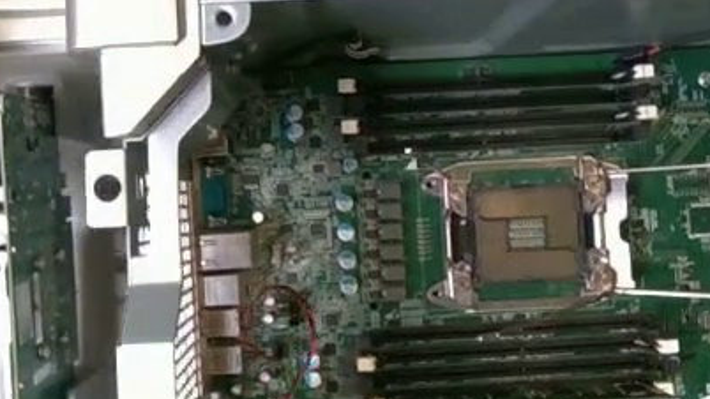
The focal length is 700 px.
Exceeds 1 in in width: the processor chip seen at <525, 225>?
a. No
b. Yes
b
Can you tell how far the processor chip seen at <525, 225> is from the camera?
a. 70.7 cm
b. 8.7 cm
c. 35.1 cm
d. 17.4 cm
c
